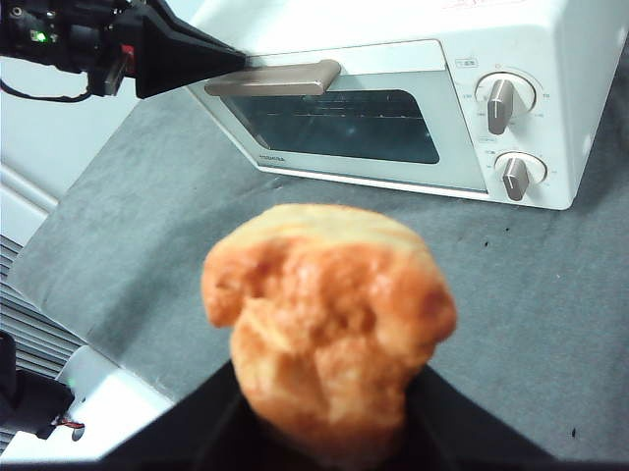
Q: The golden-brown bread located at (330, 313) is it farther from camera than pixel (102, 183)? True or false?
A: false
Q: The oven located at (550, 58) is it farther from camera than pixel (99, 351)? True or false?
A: false
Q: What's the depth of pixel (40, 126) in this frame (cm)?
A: Maybe 131.8 centimeters.
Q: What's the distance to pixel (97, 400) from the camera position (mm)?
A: Roughly 514 millimeters.
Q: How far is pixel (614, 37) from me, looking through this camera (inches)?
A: It's roughly 14.5 inches from the lens.
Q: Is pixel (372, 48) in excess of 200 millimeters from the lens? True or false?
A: true
